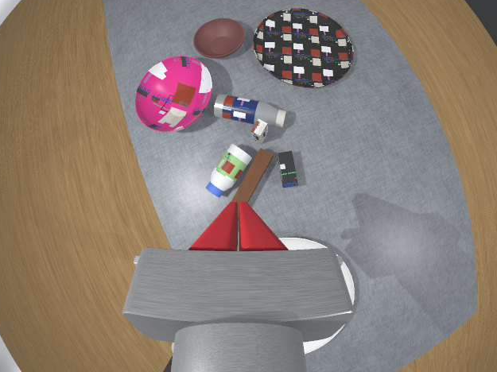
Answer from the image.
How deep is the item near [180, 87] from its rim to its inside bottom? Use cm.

6 cm

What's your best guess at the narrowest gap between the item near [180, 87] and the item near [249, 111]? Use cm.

1 cm

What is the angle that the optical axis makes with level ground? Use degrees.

85°

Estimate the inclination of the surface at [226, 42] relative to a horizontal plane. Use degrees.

0°

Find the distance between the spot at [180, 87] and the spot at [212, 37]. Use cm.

13 cm

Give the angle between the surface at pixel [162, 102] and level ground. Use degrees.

38°

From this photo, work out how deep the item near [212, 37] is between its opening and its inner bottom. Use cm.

3 cm

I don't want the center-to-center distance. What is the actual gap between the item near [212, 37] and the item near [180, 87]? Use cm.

3 cm

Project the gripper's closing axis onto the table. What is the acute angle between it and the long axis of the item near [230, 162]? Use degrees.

55°

